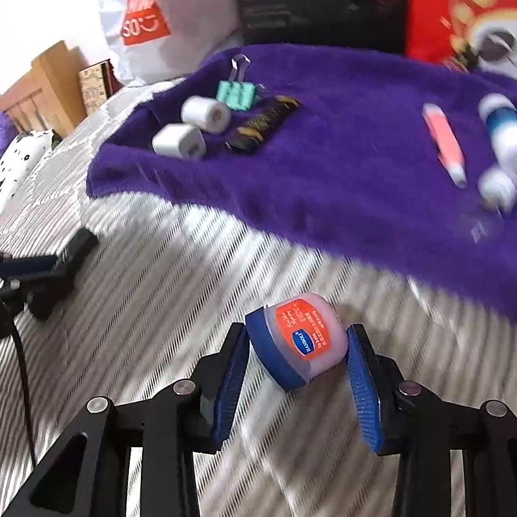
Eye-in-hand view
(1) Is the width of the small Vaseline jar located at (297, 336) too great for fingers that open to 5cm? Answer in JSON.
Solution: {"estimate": false}
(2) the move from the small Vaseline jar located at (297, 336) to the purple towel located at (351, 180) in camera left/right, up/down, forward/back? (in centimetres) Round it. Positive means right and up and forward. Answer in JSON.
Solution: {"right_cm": 3, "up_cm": 8, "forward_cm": 7}
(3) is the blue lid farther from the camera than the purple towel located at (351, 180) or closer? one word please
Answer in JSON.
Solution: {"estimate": "closer"}
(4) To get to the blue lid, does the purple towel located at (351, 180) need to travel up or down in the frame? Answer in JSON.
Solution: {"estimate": "down"}
